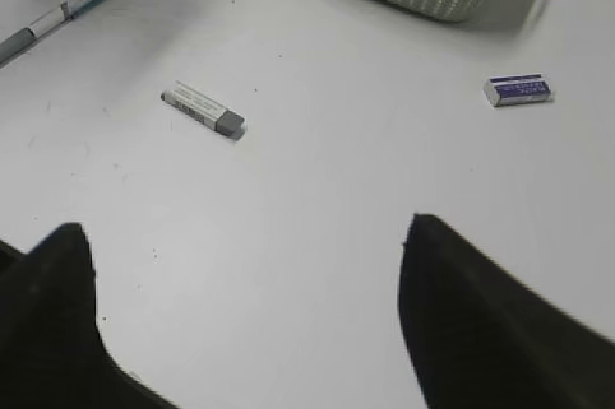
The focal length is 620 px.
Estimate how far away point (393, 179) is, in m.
0.409
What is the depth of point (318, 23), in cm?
49.9
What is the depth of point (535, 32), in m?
0.516
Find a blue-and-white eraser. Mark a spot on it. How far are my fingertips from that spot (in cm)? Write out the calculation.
Where the fingertips would meet: pixel (251, 268), depth ≈ 12.1 cm
Blue-and-white eraser: pixel (526, 88), depth ≈ 45.9 cm
Ahead = object depth − fingertip depth = 45.9 − 12.1 = 33.8 cm
Right of the fingertips ≈ 19.7 cm
Down from the fingertips ≈ -6.1 cm
Straight-line distance = √(ahead² + right² + down²) = √(33.8² + 19.7² + (-6.1)²) = 39.6 cm
